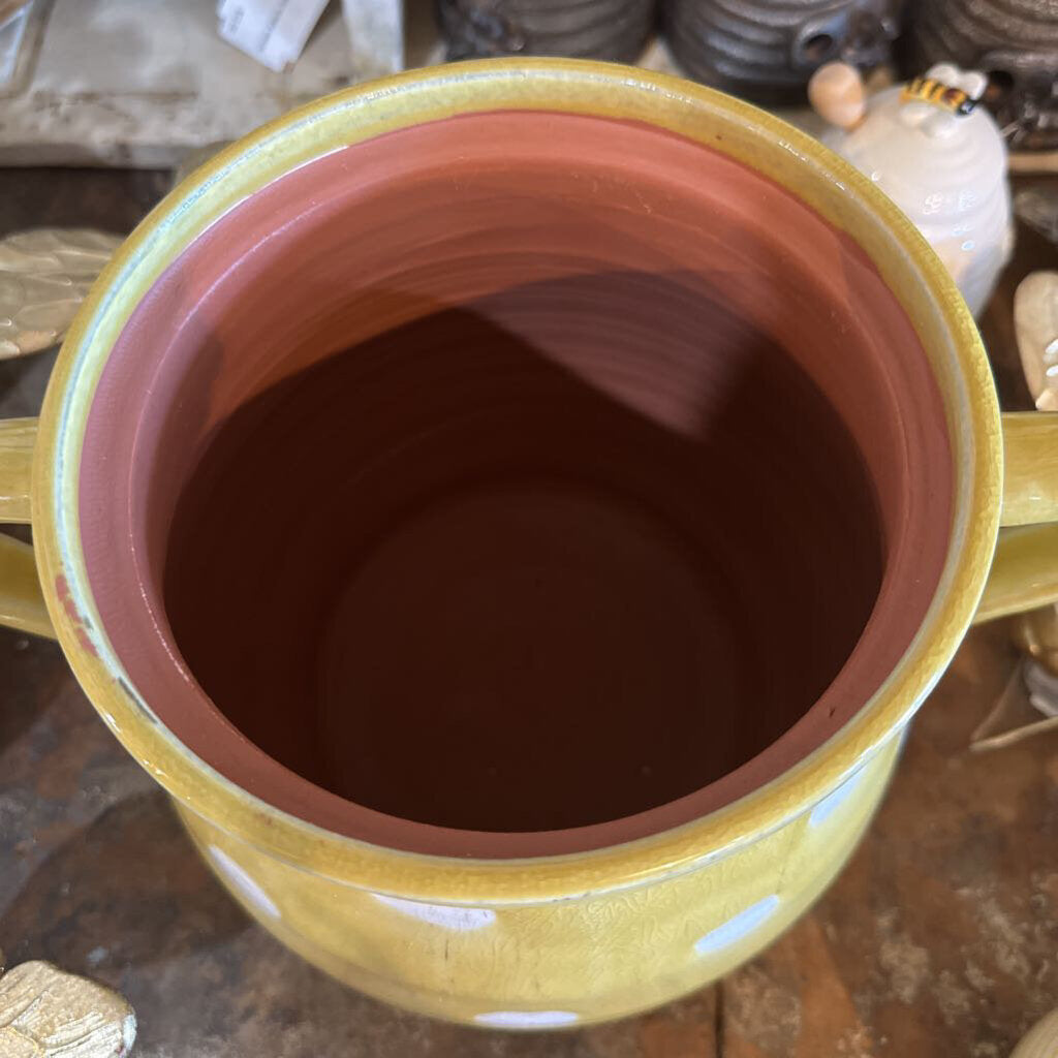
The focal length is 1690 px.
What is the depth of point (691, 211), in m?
0.32
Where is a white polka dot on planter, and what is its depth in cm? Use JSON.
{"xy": [244, 882], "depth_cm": 31.3}
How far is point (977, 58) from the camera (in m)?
0.46
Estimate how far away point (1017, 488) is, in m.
0.28
